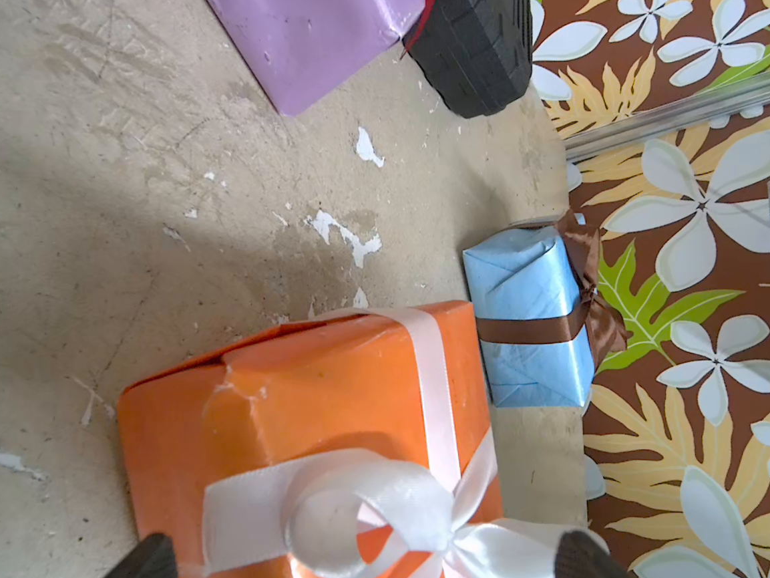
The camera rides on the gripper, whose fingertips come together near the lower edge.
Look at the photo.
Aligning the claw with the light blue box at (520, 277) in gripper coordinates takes 11.7 cm right and 5.5 cm down.
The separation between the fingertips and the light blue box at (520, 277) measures 29.5 cm.
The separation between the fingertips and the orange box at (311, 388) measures 4.3 cm.
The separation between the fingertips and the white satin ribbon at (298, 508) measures 2.2 cm.
